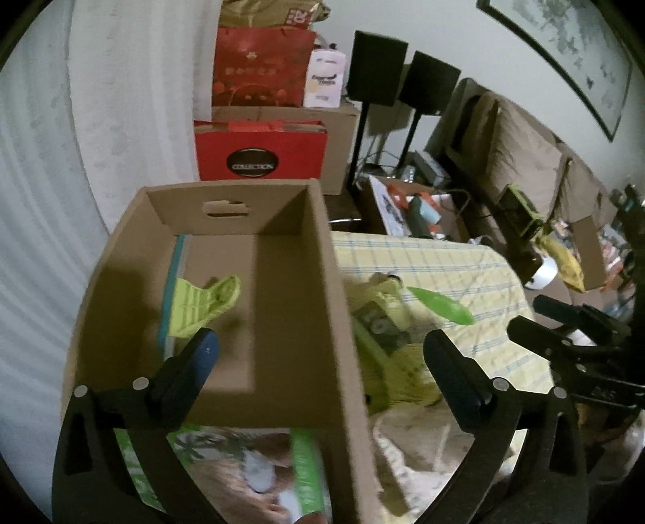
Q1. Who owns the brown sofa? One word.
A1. Unknown

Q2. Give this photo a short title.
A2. Robot grippers in a cluttered living room

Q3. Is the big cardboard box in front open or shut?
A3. The big cardboard box is open at the top.

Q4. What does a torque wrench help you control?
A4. How tightly a bolt is turned

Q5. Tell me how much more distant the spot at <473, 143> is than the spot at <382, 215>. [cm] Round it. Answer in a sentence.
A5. The spot at <473, 143> sits 18 centimeters further back.

